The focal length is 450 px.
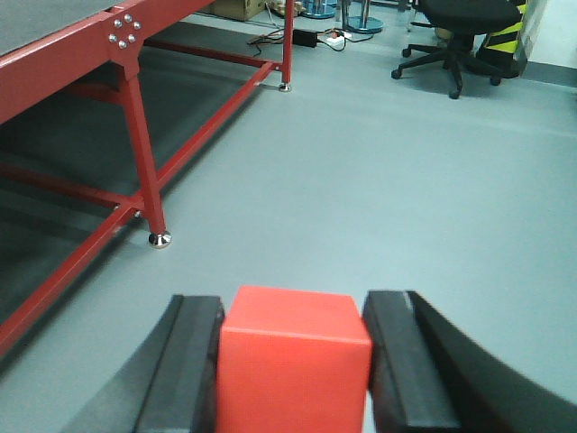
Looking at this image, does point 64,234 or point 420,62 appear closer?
point 64,234

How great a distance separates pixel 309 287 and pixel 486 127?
58.76 inches

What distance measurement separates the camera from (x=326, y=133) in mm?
2233

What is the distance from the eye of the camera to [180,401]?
7.7cm

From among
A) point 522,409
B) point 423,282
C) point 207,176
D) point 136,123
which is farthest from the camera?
point 207,176

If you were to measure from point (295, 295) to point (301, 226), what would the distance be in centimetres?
156.8

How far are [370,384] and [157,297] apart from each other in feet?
4.576

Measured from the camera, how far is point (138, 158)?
4.292 ft

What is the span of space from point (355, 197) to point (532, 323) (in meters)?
0.765

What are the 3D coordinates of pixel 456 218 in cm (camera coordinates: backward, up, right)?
(-175.7, -6.7, 66.0)

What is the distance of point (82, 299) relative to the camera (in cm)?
138.7

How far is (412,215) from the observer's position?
1759 mm

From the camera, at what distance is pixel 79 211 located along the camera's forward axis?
1.694 metres

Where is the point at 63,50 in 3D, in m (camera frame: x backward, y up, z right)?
(-0.932, 0.314, -0.468)

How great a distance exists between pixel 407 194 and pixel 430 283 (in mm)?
489

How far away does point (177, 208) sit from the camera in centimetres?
173.8

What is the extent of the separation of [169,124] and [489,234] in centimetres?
153.3

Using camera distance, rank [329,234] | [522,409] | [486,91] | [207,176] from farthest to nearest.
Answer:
[486,91]
[207,176]
[329,234]
[522,409]

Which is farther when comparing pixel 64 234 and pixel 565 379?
pixel 64 234

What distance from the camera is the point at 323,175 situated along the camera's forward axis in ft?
6.383

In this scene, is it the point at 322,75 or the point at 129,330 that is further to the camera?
the point at 322,75

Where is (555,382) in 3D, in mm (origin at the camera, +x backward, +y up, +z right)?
(-1232, -499, 735)

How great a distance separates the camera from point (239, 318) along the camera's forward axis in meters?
0.098
